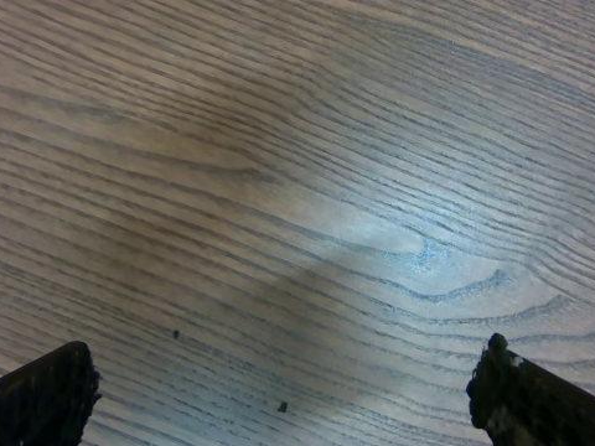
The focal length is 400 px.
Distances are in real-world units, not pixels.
distance from the spot at (282, 232) to the spot at (548, 351)?
They're about 0.134 m apart.
Work out how far the spot at (45, 236) is from the spot at (167, 273).
Approximately 0.060 m.
distance camera the spot at (523, 193)
Depth: 0.186 m.
How far into the scene is the spot at (45, 236), counting from the camera?
Looks like 0.183 m.
Let me know the depth of the spot at (167, 273).
I'd estimate 0.183 m.
Report the depth value at the spot at (353, 120).
The depth is 0.186 m.
From the spot at (403, 35), how far is the spot at (353, 120)?
Estimated: 0.046 m.
